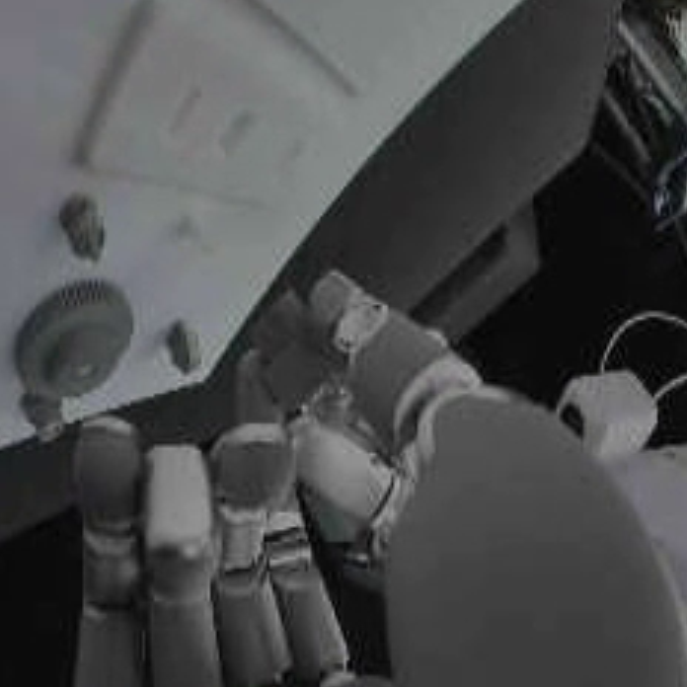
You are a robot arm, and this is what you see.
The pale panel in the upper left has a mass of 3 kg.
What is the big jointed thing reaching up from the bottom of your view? It is a robotic hand with segmented fingers.
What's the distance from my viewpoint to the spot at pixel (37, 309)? around 0.149 metres
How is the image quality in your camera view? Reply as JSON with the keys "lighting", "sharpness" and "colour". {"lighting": "dim", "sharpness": "blurry", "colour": "mostly grey"}
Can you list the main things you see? Robot hand, pale panel, round ridged part, short pegs, white cable
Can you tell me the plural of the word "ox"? Oxen
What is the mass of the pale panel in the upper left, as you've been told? 3 kg
